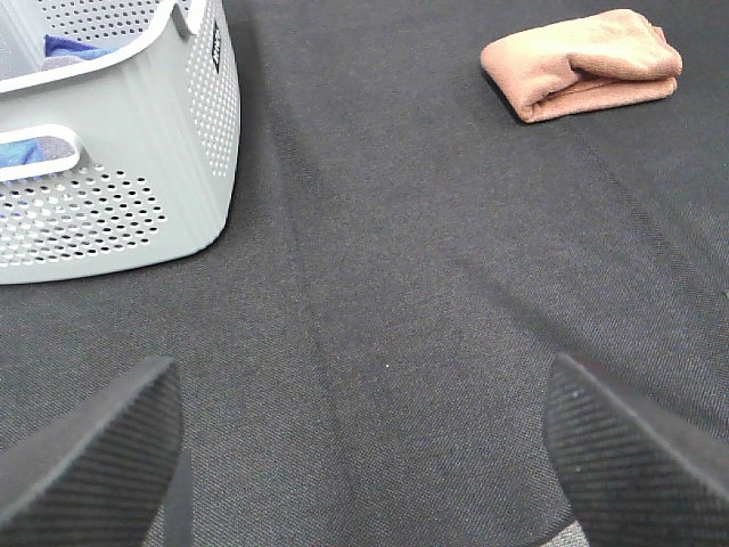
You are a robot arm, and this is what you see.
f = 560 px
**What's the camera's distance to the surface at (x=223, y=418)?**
37.3 cm or so.

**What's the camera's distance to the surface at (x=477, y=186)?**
49.4 cm or so.

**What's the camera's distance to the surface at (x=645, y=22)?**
56.1 cm or so.

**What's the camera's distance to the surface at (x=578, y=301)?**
41.0 cm or so.

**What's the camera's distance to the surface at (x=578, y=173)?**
49.4 cm or so.

